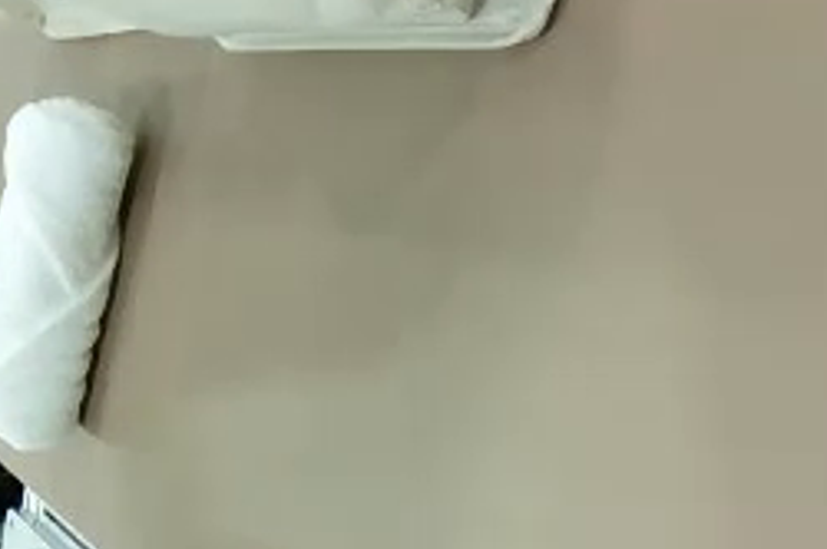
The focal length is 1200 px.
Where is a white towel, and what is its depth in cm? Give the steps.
Pixel: (64, 160)
Edges: (13, 443), (80, 103)
Size in pixels = sqrt((80 - 13)^2 + (443 - 103)^2) = 347 px
True size: about 21.8 cm
Depth = focal length * true size / size in pixels = 1200 * 21.8 / 347 = 75.4 cm
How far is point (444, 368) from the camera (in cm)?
48.1
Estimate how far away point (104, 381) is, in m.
0.748
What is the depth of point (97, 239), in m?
0.720
